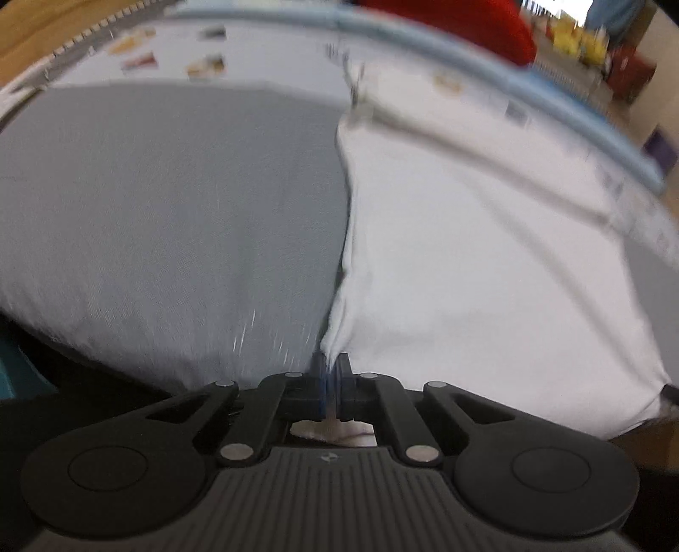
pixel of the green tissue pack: Can't see any green tissue pack.
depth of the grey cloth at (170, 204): 233 millimeters.
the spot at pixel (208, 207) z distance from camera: 238 millimeters.
